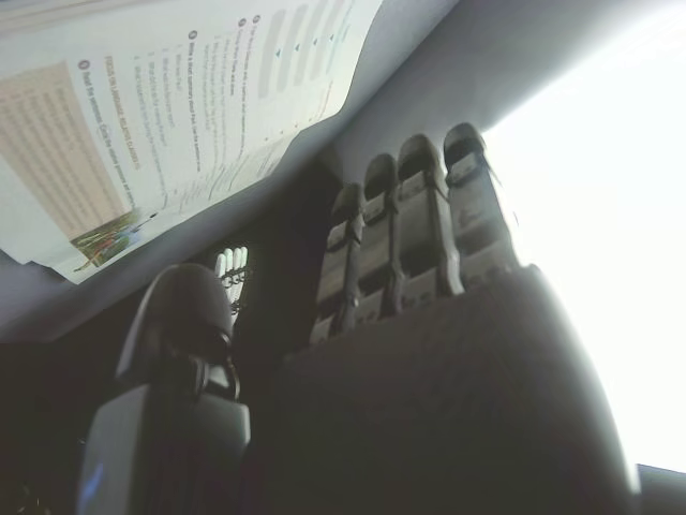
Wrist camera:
what depth is point (656, 172) at
around 0.316m

what depth is point (600, 136) at
around 0.331m

what depth is point (397, 109) at
around 0.447m

what depth is point (576, 161) at
around 0.354m

